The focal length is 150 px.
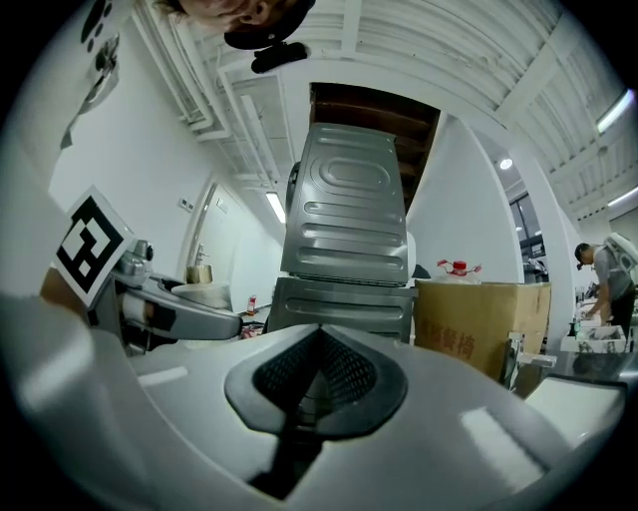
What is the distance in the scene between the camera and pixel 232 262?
2.395 metres

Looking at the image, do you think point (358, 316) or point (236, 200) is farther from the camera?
point (236, 200)

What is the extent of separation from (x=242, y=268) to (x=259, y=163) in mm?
1958

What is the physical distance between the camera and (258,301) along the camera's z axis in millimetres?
3637

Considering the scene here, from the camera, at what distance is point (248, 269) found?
3.001 metres

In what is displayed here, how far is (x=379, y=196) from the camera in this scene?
0.579 meters

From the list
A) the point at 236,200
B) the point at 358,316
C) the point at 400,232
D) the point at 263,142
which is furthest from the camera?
the point at 236,200

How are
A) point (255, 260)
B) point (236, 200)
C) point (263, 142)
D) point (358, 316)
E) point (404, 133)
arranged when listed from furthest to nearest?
point (255, 260)
point (236, 200)
point (263, 142)
point (404, 133)
point (358, 316)

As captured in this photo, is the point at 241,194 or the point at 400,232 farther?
the point at 241,194

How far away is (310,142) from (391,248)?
0.624 m

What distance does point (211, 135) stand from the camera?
3.843ft

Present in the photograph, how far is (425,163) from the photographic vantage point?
1.248 metres

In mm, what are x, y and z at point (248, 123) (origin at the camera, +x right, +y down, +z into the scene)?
(-763, -1385, 1204)

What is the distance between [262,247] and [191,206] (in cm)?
218.6

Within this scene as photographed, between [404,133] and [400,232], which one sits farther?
[404,133]

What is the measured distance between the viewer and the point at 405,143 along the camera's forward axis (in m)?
1.198

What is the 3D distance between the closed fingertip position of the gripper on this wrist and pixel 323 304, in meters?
0.401

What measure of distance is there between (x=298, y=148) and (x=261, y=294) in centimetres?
350.6

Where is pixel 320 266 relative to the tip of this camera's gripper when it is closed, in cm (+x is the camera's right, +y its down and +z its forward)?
(0.6, -0.8, 40.9)

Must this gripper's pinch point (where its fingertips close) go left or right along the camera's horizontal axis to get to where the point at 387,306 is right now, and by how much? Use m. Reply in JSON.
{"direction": "right", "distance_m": 0.241}

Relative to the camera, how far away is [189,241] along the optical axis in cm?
146.5

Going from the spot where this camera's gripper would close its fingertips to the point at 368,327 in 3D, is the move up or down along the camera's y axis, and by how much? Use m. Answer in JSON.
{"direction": "down", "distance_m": 0.200}

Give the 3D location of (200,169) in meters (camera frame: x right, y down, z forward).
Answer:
(-1.462, -1.034, 1.401)

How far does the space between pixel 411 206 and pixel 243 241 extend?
9.217 ft

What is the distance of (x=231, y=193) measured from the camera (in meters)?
2.074

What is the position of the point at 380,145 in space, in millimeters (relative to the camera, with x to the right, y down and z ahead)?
(307, -562, 649)

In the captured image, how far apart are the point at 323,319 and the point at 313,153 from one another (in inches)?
27.76
